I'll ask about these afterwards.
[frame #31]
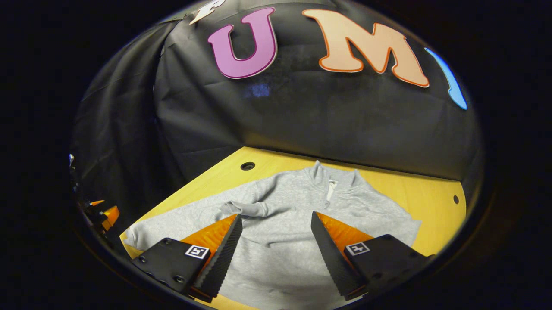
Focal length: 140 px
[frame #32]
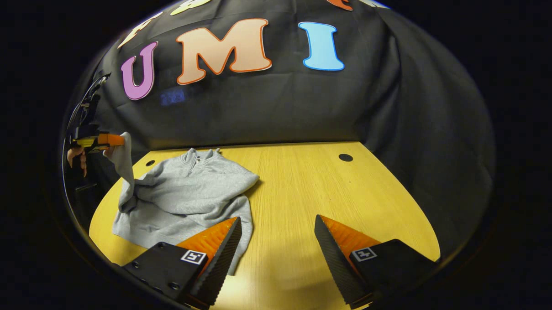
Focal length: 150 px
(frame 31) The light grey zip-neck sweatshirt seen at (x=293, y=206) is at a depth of 30.7 centimeters.
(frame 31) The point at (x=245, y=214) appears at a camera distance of 24.7 centimeters.
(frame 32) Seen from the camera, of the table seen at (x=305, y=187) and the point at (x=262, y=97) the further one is the point at (x=262, y=97).
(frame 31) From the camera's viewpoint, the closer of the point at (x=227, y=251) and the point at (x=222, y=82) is the point at (x=227, y=251).
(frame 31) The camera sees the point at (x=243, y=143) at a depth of 60.7 centimeters.
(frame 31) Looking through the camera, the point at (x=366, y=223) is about 21.4 centimeters away.
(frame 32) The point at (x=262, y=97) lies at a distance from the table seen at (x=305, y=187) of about 39.4 centimeters.
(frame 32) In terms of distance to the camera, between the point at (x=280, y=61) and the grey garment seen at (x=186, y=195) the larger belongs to the point at (x=280, y=61).
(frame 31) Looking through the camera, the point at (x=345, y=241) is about 7.7 centimeters away.
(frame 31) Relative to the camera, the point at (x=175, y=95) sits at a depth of 44.1 centimeters.
